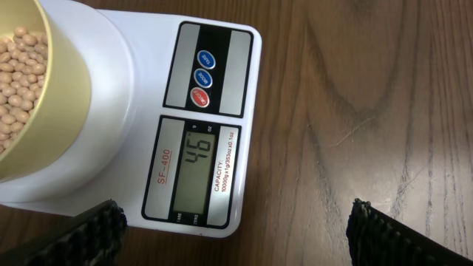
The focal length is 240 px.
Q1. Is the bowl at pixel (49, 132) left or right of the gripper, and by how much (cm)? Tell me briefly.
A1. Estimate: 9.1 cm to the left.

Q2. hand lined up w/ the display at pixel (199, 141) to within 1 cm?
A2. No

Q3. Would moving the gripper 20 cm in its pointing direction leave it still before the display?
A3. No

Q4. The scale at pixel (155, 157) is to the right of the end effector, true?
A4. No

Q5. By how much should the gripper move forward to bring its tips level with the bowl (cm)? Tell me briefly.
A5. About 3.3 cm.

